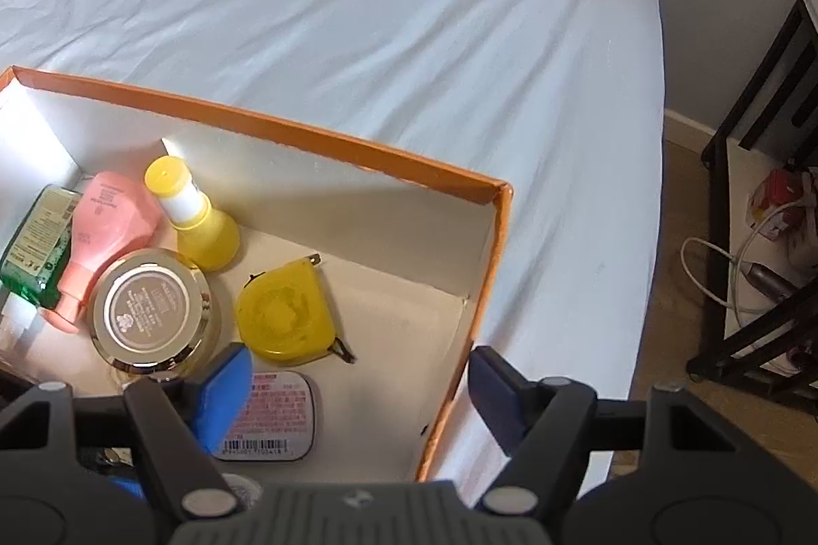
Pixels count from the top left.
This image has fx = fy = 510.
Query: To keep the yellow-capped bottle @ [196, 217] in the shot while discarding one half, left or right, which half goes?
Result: right
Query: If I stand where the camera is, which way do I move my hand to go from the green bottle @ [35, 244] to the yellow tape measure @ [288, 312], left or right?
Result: right
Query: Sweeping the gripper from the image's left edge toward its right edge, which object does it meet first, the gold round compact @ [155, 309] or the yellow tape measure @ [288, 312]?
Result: the gold round compact
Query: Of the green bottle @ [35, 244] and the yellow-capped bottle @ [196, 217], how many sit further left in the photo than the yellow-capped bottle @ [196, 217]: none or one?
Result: one
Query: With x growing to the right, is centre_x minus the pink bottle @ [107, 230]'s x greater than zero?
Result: yes
